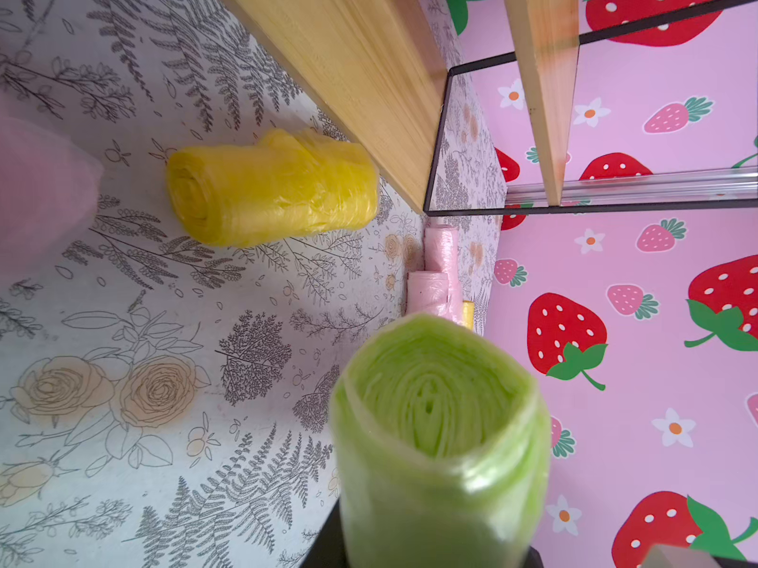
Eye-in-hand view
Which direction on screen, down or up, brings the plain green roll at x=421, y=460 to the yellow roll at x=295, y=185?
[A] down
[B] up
B
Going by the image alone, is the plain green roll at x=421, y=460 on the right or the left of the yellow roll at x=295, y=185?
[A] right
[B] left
A
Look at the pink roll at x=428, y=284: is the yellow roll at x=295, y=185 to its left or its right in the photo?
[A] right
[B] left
B
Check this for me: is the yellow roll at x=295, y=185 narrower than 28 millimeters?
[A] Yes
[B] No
B
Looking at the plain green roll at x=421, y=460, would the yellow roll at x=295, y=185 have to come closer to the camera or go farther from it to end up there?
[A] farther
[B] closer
B
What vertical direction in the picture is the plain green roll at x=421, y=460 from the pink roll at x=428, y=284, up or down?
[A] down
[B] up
A
